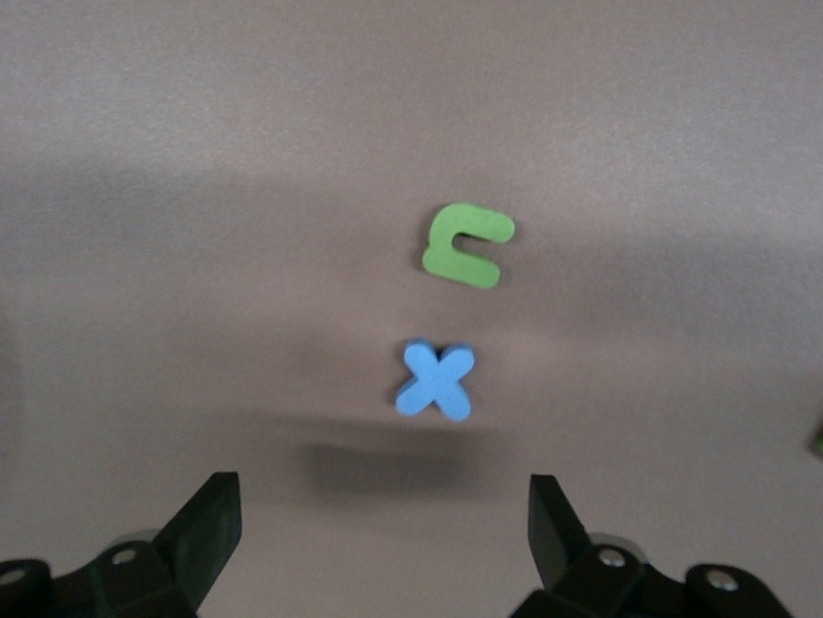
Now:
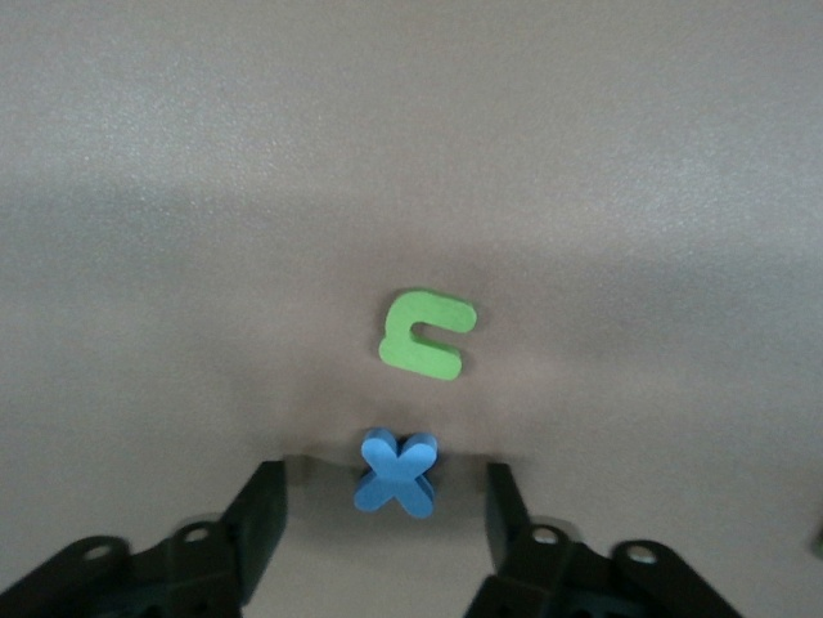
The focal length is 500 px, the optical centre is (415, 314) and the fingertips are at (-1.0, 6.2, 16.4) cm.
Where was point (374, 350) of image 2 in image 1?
[418, 261]
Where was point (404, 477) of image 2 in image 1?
[444, 381]
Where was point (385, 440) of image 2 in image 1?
[426, 348]
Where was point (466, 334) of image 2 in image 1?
[505, 244]
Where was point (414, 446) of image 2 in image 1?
[454, 351]
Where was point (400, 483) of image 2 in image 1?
[440, 386]
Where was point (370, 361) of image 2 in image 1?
[414, 272]
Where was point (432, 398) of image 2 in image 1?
[472, 306]
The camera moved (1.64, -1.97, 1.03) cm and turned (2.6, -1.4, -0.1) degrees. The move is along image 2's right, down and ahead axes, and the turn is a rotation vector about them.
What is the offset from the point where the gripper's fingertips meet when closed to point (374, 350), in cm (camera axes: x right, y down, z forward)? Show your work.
Match in image 1: (418, 261)
Lens distortion: small
With the camera's turn undone = (418, 261) rotated by (-2.6, 1.4, 0.1) degrees = (430, 284)
Parallax in y = 284 - 350 = -66 px
Pixels from centre = 284 - 314 = -30 px
Depth = (focal length * move down - pixels from centre * move ahead) / parallax = (500 * (-1.97) - (-30) * 1.03) / (-66) = (-985 - (-30.9)) / (-66) = -954.1 / (-66) = 14.5 cm
Right of the camera = (x - centre x) * depth / focal length = (374 - 415) * 14.5 / 500 = -1.2 cm
Down from the camera = (y - centre y) * depth / focal length = (350 - 314) * 14.5 / 500 = 1.0 cm
Offset = (right, down, depth) - fingertips = (-1.2, 1.0, 14.5) - (-1.0, 6.2, 16.4) = (-0.2, -5.2, -1.9) cm
Between the fingers? no
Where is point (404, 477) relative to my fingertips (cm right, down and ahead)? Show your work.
Match in image 1: (444, 381)
Lens distortion: small
With the camera's turn undone = (444, 381) rotated by (-2.6, 1.4, 0.1) degrees = (456, 404)
Parallax in y = 404 - 477 = -73 px
Pixels from centre = 404 - 314 = 90 px
Depth = (focal length * move down - pixels from centre * move ahead) / parallax = (500 * (-1.97) - 90 * 1.03) / (-73) = (-985 - 92.7) / (-73) = -1077.7 / (-73) = 14.8 cm
Right of the camera = (x - centre x) * depth / focal length = (404 - 415) * 14.8 / 500 = -0.3 cm
Down from the camera = (y - centre y) * depth / focal length = (477 - 314) * 14.8 / 500 = 4.8 cm
Offset = (right, down, depth) - fingertips = (-0.3, 4.8, 14.8) - (-1.0, 6.2, 16.4) = (0.7, -1.4, -1.6) cm
Between the fingers? maybe
